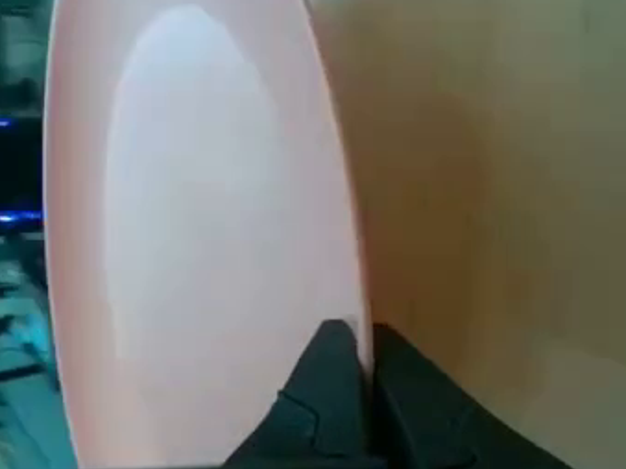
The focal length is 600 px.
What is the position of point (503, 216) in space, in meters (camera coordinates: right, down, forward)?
(0.047, -0.004, 0.147)

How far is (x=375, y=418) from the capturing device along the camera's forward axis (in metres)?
0.084

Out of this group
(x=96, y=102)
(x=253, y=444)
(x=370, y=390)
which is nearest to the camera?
(x=253, y=444)

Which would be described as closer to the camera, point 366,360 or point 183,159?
point 366,360

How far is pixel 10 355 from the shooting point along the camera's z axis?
3599 mm

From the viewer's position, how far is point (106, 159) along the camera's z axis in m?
0.217

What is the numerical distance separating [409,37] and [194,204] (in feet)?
0.249

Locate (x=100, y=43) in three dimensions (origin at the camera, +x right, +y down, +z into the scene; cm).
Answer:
(-7.0, -6.3, 19.9)

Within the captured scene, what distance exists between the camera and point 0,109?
2.913 meters

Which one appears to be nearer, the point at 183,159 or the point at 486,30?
the point at 486,30

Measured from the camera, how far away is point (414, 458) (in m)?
0.063

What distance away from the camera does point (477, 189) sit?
15.2cm

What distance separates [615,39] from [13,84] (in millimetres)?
3256

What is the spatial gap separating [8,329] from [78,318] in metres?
3.683

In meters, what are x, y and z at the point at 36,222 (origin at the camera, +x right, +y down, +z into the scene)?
(-1.235, -0.053, 2.673)

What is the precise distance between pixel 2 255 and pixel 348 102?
2.998 m

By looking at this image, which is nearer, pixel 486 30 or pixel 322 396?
pixel 322 396

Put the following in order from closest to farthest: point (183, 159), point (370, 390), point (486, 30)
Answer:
point (370, 390)
point (486, 30)
point (183, 159)

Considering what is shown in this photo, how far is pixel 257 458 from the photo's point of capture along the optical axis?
5.9 centimetres

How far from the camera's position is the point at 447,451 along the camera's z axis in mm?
63

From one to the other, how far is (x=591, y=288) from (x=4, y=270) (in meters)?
3.541

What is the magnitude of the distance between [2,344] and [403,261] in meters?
3.971

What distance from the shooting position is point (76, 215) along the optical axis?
0.231 metres
